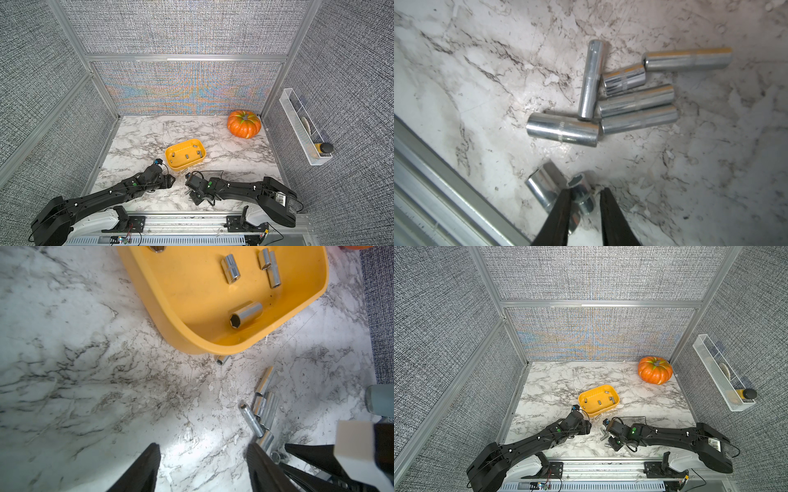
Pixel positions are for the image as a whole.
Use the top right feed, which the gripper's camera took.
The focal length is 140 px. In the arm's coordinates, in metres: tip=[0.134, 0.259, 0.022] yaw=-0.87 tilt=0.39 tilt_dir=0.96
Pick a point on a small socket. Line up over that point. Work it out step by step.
Small socket: at (583, 191)
Where the gripper would land: (588, 197)
Error right in the image ≈ -0.003 m
Error up in the image ≈ 0.004 m
Image right, in the arm's axes = (cos(yaw), sin(yaw)) = (cos(-0.87), sin(-0.87)) = (0.645, -0.764)
Image up, in the arm's axes = (-sin(yaw), cos(yaw)) = (0.764, 0.645)
Move = error right × image right + error up × image up = -0.003 × (0.645, -0.764) + 0.004 × (0.764, 0.645) = (0.001, 0.005) m
Target = tip + move = (0.134, 0.259) + (0.001, 0.005) = (0.135, 0.264) m
Length of the move = √(0.001² + 0.005²) = 0.005 m
Lined up to begin with (within 0.02 m)? 0.005 < 0.02, so yes
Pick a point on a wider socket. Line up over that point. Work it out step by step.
Wider socket: at (540, 186)
Where the gripper would land: (588, 197)
Error right in the image ≈ -0.035 m
Error up in the image ≈ 0.003 m
Image right, in the arm's axes = (cos(yaw), sin(yaw)) = (cos(-0.87), sin(-0.87)) = (0.645, -0.764)
Image up, in the arm's axes = (-sin(yaw), cos(yaw)) = (0.764, 0.645)
Move = error right × image right + error up × image up = -0.035 × (0.645, -0.764) + 0.003 × (0.764, 0.645) = (-0.020, 0.029) m
Target = tip + move = (0.134, 0.259) + (-0.020, 0.029) = (0.114, 0.288) m
Length of the move = √((-0.020)² + 0.029²) = 0.035 m
Lined up to begin with (within 0.02 m)? 0.035 ≥ 0.02, so no
